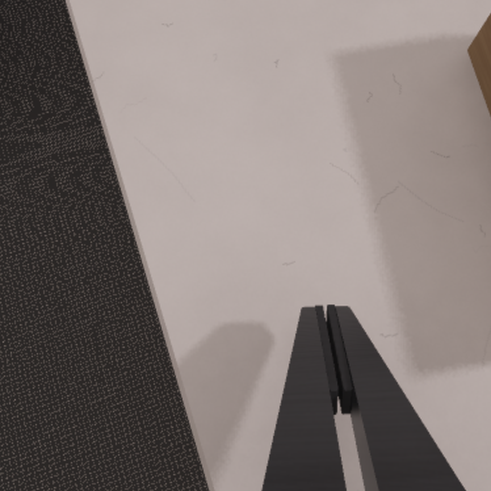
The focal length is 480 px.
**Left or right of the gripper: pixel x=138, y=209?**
Left

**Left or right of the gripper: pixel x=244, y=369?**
Left

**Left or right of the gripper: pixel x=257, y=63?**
Left

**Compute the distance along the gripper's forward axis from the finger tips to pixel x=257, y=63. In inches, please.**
Approximately 3.5 inches

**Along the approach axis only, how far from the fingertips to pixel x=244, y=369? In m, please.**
Approximately 0.011 metres

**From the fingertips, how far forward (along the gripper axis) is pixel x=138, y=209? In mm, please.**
Approximately 49 millimetres

